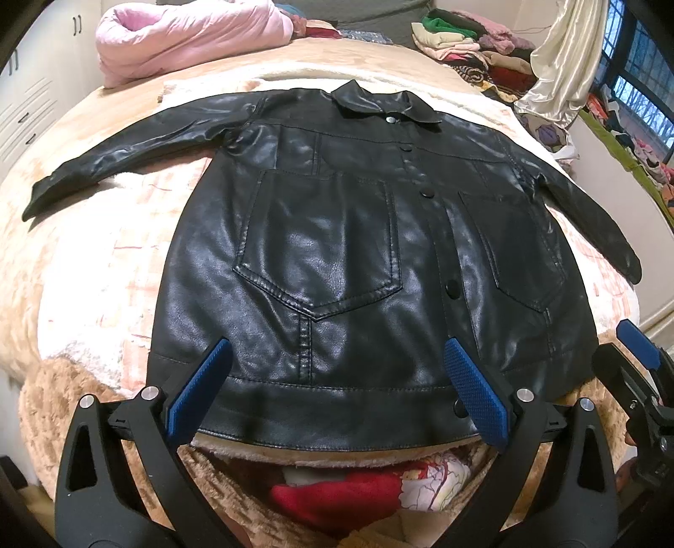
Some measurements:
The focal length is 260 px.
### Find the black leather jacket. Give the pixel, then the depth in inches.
(337,261), 8 inches

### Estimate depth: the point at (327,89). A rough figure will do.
18 inches

